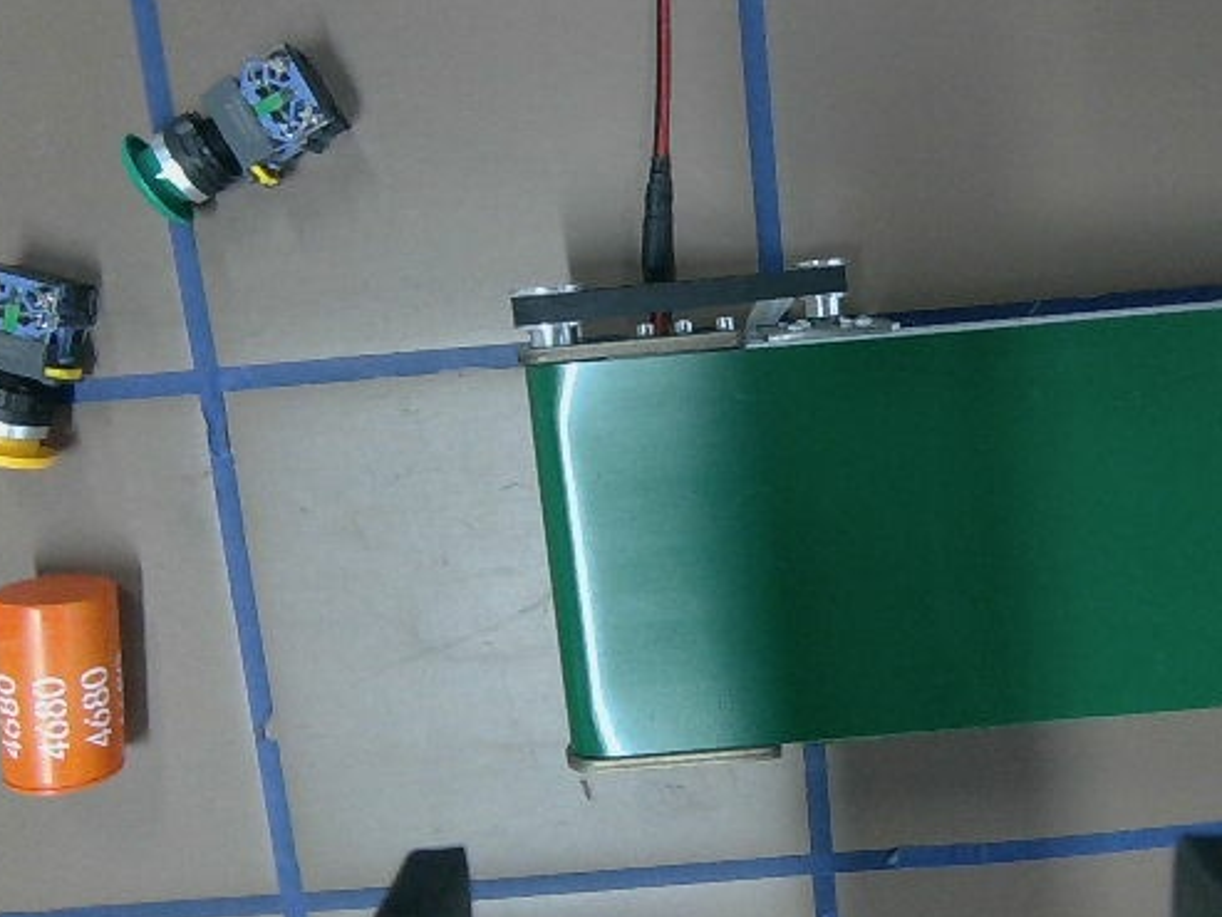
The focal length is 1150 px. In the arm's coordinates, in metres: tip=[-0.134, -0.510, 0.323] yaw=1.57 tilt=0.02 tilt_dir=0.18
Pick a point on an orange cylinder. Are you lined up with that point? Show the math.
Orange cylinder: at (53, 623)
Going straight down, the gripper lands at: (760, 522)
Error right in the image ≈ -0.285 m
Error up in the image ≈ -0.041 m
Image right, in the arm's axes = (cos(yaw), sin(yaw)) = (cos(1.57), sin(1.57)) = (0.001, 1.000)
Image up, in the arm's axes = (-sin(yaw), cos(yaw)) = (-1.000, 0.001)
Move = error right × image right + error up × image up = -0.285 × (0.001, 1.000) + (-0.041) × (-1.000, 0.001) = (0.041, -0.285) m
Target = tip + move = (-0.134, -0.510) + (0.041, -0.285) = (-0.093, -0.795) m
Distance to move = √(0.041² + (-0.285)²) = 0.288 m
Lined up (within 0.02 m)? 0.288 ≥ 0.02, so no
